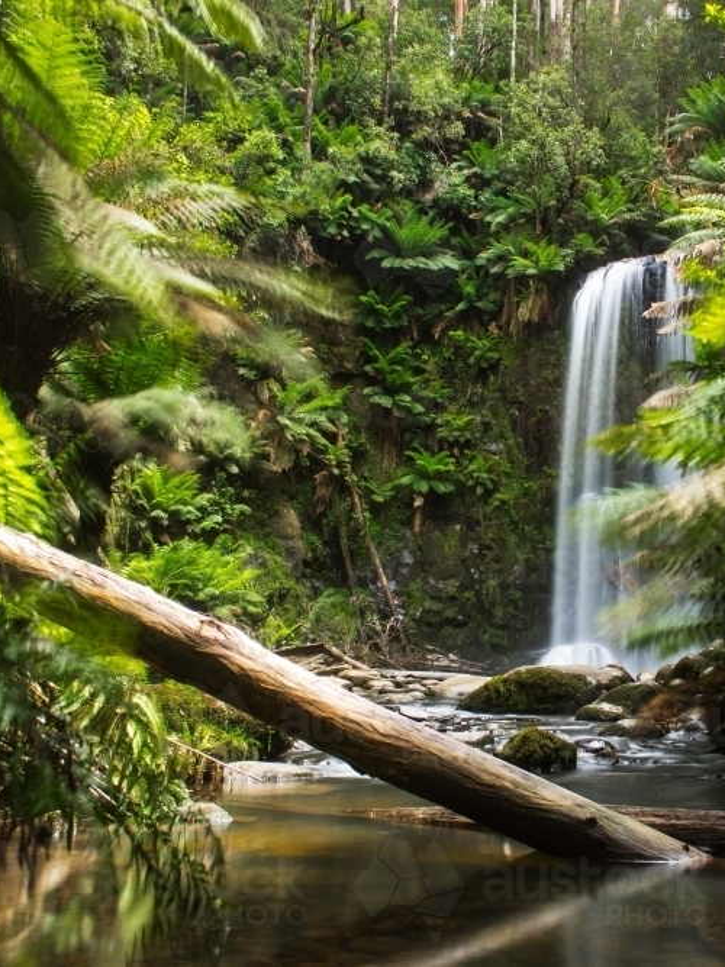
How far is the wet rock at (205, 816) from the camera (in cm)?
381.7
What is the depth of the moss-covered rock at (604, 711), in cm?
695.3
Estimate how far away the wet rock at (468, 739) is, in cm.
598.8
